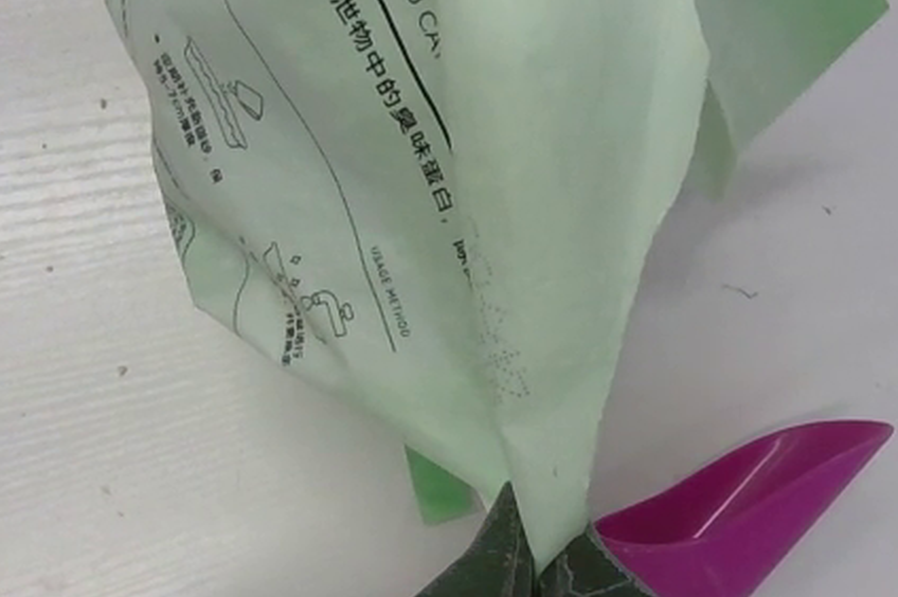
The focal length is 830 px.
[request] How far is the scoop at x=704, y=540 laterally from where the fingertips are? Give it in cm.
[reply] right: 5.3
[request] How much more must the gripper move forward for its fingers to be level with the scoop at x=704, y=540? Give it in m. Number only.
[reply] 0.058
